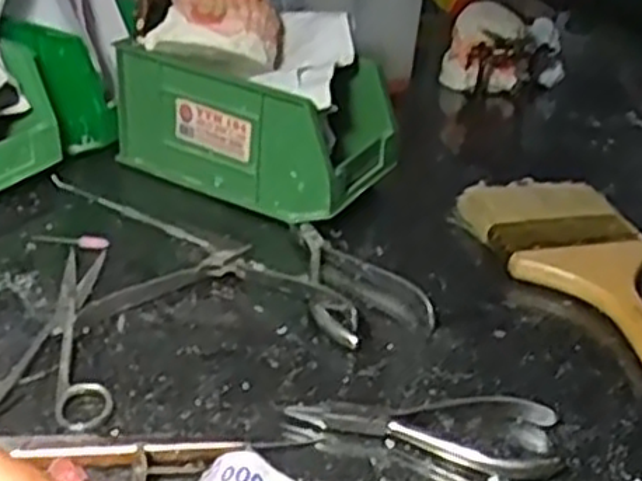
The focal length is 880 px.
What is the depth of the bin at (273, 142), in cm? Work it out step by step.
Endpoints: (118, 124), (397, 145)
True size ≈ 19.1 cm
Apparent size = √((397 - 118)² + (145 - 124)²) = 280 px
Depth = focal length · true size / apparent size = 880 · 19.1 / 280 = 60.0 cm
